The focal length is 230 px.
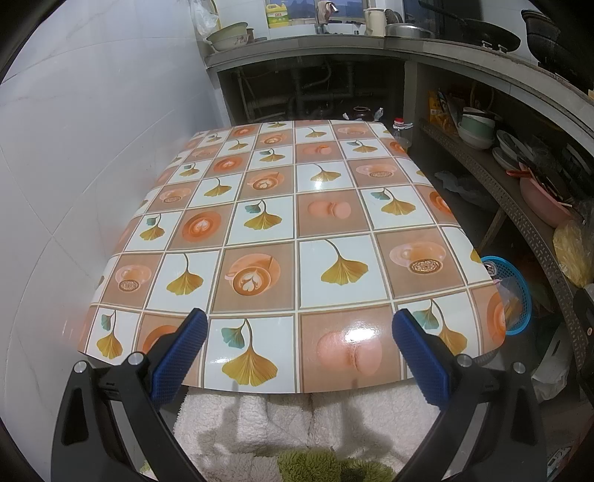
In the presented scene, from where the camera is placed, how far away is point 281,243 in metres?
0.278

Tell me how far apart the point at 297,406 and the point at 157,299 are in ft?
0.687

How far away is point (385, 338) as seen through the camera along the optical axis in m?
0.184

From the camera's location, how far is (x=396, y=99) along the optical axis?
1143mm

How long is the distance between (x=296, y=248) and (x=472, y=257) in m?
0.220

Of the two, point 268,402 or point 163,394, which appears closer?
point 163,394

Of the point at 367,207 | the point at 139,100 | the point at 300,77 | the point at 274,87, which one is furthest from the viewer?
the point at 274,87

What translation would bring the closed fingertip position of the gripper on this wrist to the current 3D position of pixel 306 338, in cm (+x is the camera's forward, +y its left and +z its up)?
(6.5, -0.9, -4.6)

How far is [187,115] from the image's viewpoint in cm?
67.1

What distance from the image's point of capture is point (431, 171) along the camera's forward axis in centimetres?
106.5

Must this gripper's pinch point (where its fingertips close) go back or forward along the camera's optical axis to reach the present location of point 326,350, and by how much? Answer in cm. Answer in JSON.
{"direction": "forward", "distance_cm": 5.6}

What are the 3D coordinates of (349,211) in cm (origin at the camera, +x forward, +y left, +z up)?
(30.1, -7.1, 5.1)

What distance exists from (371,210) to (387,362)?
20.0cm

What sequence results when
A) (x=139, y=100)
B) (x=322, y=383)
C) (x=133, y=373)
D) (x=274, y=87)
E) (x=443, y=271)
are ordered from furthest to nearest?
1. (x=274, y=87)
2. (x=139, y=100)
3. (x=443, y=271)
4. (x=322, y=383)
5. (x=133, y=373)

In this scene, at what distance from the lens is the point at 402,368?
0.544ft

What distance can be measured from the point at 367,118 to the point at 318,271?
120.4cm

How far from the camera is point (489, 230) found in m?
0.590

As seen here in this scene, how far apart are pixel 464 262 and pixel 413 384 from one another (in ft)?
0.492

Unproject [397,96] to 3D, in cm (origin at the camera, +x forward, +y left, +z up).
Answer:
(112.5, -64.6, 97.9)

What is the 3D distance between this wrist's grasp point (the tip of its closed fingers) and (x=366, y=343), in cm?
9.6

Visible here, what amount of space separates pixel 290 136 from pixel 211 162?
0.635 feet

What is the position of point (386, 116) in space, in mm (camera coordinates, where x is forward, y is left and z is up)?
(1116, -531, 783)

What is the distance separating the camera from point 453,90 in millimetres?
692

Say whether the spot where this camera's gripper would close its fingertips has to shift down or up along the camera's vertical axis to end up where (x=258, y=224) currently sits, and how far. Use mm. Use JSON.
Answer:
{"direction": "up", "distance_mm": 68}

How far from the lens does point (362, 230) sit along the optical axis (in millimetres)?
274

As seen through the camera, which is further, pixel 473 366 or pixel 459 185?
pixel 459 185

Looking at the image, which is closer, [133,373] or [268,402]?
[133,373]
